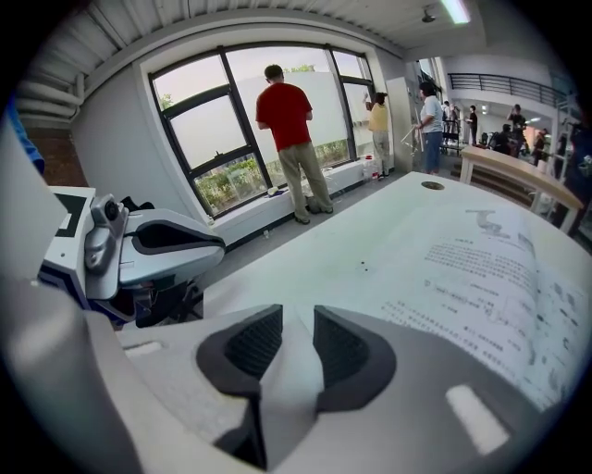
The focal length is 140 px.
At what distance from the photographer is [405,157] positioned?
215.5cm

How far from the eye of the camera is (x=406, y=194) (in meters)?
0.258

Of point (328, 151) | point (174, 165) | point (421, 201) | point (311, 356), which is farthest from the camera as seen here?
point (328, 151)

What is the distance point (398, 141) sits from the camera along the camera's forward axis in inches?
82.44

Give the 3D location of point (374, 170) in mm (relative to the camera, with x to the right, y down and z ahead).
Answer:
(1309, -1138, 2074)

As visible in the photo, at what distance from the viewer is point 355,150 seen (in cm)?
224.8

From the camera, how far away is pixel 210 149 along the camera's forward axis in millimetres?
1408

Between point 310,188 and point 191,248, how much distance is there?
6.003 ft

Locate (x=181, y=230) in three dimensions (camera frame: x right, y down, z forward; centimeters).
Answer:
(-12.2, -0.8, 12.4)

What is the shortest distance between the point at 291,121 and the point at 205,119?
110.2 cm

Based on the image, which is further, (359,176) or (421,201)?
(359,176)

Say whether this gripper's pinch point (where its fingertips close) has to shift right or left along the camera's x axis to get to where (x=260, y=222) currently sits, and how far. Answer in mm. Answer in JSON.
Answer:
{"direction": "left", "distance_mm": 483}

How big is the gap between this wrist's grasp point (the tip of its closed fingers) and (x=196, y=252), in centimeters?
10.2

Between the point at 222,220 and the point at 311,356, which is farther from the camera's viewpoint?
the point at 222,220

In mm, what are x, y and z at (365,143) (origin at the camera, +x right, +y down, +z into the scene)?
(1334, -1822, 2263)

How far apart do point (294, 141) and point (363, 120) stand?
1945 millimetres

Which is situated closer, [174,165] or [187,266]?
[187,266]

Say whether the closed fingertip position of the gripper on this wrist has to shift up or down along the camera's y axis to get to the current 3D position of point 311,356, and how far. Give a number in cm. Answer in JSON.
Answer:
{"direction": "down", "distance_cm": 6.1}

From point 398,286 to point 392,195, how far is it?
217 millimetres

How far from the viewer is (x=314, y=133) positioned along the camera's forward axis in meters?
1.886

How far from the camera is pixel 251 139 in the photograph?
4.987ft

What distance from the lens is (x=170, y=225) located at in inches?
4.70

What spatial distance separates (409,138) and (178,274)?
338.8 centimetres

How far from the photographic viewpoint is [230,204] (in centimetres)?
185.9

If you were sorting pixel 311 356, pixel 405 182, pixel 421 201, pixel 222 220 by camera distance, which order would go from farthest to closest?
pixel 222 220, pixel 405 182, pixel 421 201, pixel 311 356

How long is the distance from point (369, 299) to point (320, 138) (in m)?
2.486

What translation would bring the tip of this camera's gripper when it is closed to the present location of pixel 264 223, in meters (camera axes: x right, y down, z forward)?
(-0.439, -0.246, 1.757)
